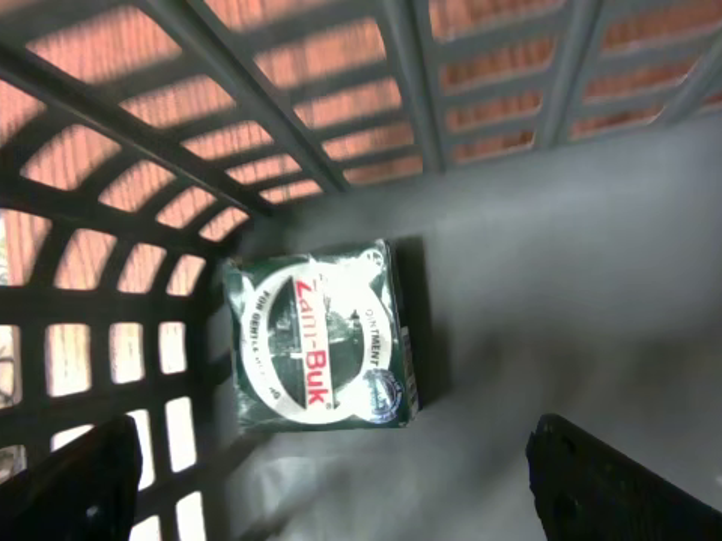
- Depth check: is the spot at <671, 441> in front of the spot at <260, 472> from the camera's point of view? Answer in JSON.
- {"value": true}
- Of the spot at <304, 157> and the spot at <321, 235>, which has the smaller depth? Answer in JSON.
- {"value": "spot at <304, 157>"}
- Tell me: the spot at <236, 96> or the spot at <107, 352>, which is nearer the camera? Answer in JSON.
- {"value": "spot at <236, 96>"}
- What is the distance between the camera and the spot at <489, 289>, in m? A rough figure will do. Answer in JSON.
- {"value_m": 0.18}
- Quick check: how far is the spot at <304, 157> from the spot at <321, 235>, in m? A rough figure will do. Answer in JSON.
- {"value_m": 0.05}
